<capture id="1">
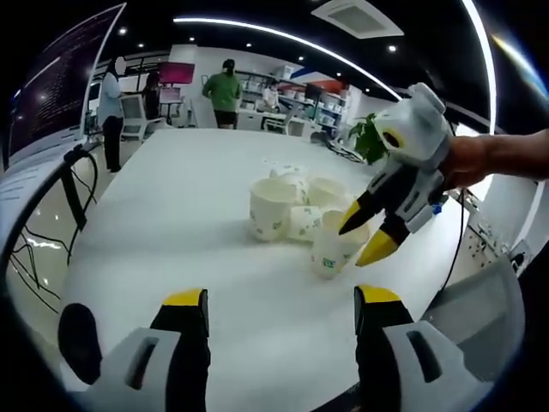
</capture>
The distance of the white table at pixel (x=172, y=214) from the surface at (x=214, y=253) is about 0.13 metres.
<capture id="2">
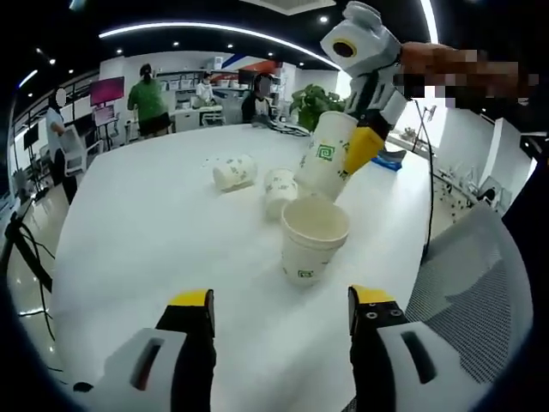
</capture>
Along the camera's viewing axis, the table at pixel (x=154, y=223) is 0.28 metres out.
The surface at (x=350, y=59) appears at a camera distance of 0.14 metres.
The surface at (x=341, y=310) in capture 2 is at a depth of 0.19 metres.
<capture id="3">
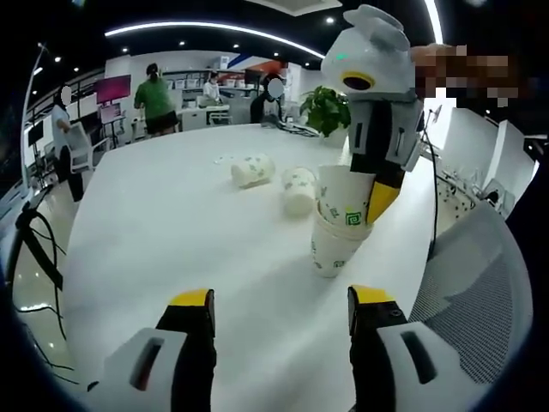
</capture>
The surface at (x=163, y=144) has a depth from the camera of 0.70 metres.
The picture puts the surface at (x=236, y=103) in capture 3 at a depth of 2.25 metres.
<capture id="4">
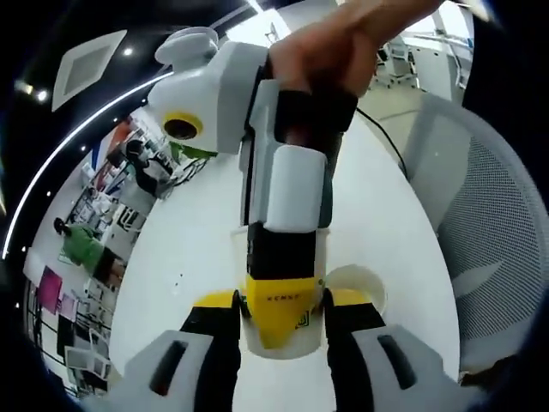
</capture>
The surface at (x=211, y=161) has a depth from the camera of 0.86 metres.
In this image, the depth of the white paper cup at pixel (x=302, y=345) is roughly 0.09 metres.
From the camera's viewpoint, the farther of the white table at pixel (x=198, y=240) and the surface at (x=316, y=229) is the white table at pixel (x=198, y=240).
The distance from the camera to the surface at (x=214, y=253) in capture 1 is 0.25 metres.
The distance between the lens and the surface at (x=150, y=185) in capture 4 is 1.34 metres.
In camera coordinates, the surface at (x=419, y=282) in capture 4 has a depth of 0.19 metres.
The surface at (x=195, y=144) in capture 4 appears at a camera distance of 0.12 metres.
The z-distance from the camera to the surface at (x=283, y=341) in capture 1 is 0.16 metres.
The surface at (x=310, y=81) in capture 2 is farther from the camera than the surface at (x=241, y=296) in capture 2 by 4.54 metres.
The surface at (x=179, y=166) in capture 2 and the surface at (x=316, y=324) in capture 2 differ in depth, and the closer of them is the surface at (x=316, y=324) in capture 2.
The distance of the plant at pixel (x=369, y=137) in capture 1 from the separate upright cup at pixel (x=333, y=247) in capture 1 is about 0.77 metres.
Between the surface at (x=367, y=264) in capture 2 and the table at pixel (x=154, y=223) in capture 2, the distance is 0.37 metres.
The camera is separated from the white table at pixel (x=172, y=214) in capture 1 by 0.30 metres.
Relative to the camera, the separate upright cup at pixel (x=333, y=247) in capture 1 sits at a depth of 0.21 metres.
